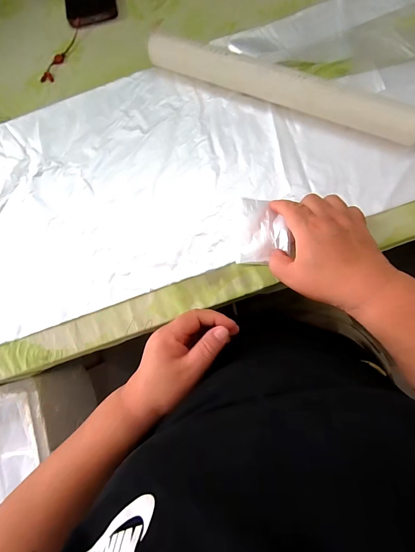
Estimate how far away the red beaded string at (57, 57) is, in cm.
41.4
